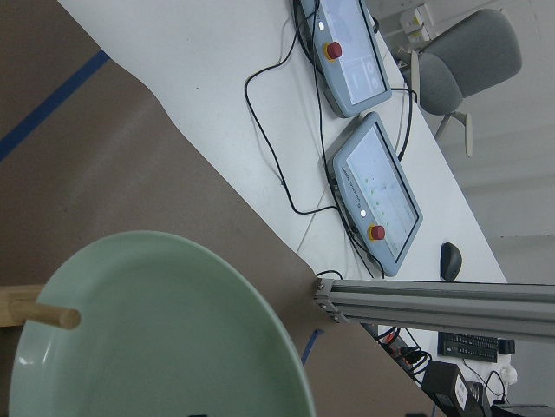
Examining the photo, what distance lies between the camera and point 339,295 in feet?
1.667

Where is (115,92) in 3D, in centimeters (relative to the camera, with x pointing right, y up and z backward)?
(-14.6, 10.6, -36.4)

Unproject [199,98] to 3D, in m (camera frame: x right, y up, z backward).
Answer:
(-0.108, 0.154, -0.556)

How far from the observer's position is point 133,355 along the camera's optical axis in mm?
213

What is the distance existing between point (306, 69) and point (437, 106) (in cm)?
117.9

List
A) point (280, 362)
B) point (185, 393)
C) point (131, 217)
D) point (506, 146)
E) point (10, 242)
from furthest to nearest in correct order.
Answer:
1. point (506, 146)
2. point (131, 217)
3. point (10, 242)
4. point (185, 393)
5. point (280, 362)

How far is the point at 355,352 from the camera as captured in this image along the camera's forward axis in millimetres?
594

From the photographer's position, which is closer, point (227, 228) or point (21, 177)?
point (21, 177)

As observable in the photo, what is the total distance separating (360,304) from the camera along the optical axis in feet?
1.615

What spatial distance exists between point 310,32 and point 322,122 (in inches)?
6.28

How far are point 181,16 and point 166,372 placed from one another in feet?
1.614

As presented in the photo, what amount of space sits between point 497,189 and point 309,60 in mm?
2060

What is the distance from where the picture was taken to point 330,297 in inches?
20.24

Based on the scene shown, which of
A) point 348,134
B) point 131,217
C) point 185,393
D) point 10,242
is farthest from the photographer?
point 348,134

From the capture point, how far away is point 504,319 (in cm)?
38.4

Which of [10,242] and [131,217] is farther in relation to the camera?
[131,217]

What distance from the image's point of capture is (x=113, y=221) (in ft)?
1.154

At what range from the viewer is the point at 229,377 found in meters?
0.186

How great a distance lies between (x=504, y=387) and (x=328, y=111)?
122.5 centimetres

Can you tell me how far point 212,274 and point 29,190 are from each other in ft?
0.668

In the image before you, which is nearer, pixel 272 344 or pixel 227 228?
pixel 272 344

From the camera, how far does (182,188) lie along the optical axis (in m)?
0.405

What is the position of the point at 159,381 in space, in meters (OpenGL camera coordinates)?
(-0.060, -0.087, -0.204)
